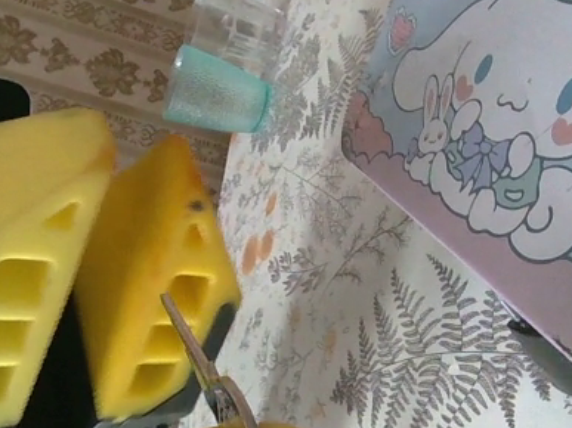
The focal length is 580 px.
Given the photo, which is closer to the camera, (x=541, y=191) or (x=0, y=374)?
(x=0, y=374)

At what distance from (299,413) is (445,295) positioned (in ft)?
0.500

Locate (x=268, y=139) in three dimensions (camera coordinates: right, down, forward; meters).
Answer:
(-0.019, -0.073, 0.577)

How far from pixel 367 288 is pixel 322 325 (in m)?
0.054

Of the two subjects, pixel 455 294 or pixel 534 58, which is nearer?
pixel 534 58

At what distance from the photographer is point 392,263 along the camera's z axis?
31.9cm

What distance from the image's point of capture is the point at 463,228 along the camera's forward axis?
0.154 m

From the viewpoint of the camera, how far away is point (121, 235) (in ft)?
0.402

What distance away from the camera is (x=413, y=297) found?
11.51 inches

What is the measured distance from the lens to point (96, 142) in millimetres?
100

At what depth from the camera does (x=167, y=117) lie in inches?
22.86

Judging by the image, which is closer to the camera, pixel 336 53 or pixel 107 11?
pixel 336 53

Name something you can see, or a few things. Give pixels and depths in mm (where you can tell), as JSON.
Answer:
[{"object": "key", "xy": [204, 362]}, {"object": "pale blue tin", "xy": [562, 137], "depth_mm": 132}]

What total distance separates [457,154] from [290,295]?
0.925ft

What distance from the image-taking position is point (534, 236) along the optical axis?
5.19 inches

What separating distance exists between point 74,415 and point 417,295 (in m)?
0.196

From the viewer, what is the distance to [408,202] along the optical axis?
180 mm

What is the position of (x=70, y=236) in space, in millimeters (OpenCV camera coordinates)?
(-38, 4, 98)
